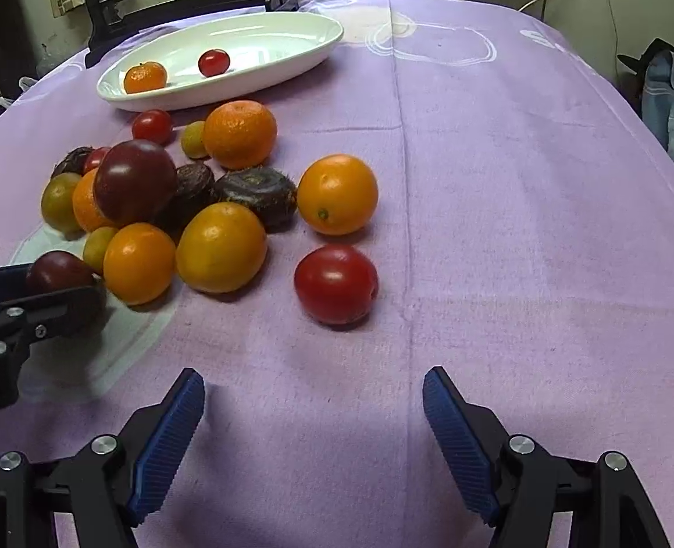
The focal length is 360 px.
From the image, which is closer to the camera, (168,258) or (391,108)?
(168,258)

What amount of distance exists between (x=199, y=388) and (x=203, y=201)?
103 mm

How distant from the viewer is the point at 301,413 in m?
0.122

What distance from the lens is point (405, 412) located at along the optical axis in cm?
12.0

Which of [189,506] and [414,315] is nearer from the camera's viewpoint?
[189,506]

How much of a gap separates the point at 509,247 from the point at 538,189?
0.057 metres

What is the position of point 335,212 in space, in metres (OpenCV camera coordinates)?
(0.000, -0.026, 0.152)

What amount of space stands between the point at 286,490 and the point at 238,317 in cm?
7.4

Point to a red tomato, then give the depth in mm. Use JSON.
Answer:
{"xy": [334, 284], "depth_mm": 129}

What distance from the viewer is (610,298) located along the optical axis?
13.6cm

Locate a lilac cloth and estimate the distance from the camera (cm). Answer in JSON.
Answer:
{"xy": [516, 208], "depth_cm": 17.6}

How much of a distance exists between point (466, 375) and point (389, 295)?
47mm

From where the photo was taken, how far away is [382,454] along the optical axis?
0.111 m

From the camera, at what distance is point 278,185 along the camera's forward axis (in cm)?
16.7

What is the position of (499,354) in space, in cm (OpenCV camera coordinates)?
(6.4, 3.1, 12.9)

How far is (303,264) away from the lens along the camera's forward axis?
137mm

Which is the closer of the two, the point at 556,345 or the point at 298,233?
the point at 556,345

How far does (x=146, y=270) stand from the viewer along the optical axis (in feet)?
0.446

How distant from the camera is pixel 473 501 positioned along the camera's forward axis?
6.7cm
